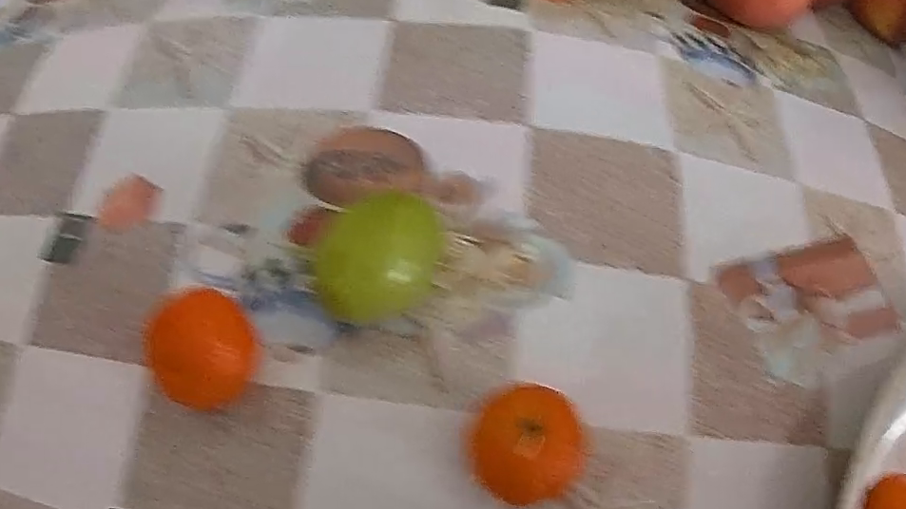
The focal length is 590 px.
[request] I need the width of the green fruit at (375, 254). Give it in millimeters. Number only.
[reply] 47
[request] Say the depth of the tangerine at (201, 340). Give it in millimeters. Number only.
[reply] 176
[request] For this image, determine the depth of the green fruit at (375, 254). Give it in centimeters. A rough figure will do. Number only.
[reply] 18
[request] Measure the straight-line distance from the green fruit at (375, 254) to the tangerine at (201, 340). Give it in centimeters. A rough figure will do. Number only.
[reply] 6
